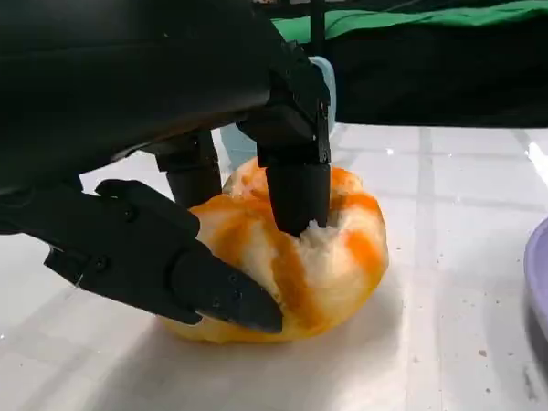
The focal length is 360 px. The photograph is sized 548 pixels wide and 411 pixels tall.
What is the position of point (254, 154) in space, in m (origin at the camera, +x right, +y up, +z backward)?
(-0.017, 0.043, -0.305)

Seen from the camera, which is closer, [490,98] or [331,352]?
[331,352]

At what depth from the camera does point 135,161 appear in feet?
1.243

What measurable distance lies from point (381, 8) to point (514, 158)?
1.834 ft

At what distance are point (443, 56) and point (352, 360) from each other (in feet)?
1.826

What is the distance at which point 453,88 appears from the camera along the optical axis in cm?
56.7

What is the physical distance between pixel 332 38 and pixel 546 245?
21.58 inches

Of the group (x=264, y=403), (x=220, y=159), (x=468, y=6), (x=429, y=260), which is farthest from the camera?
(x=468, y=6)

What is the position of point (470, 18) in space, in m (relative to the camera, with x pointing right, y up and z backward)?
(0.291, 0.278, -0.521)

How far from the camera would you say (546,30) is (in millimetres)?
489

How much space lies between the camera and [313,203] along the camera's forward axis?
0.135 metres

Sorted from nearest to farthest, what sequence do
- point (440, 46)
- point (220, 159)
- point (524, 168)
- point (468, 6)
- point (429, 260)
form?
point (429, 260), point (524, 168), point (220, 159), point (440, 46), point (468, 6)

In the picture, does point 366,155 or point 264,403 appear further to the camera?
point 366,155

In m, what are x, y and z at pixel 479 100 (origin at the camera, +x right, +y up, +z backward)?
(0.323, 0.167, -0.558)

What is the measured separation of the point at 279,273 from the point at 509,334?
0.334 ft

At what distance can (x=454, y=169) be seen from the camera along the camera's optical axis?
0.975 feet

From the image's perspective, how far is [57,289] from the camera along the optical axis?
0.658 feet

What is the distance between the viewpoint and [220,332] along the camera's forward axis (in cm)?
14.3

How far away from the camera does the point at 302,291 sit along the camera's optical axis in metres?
0.129

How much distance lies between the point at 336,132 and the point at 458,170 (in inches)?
6.00

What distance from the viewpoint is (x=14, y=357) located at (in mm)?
160

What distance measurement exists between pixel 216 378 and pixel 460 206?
0.192 m

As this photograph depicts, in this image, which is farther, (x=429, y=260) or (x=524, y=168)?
(x=524, y=168)
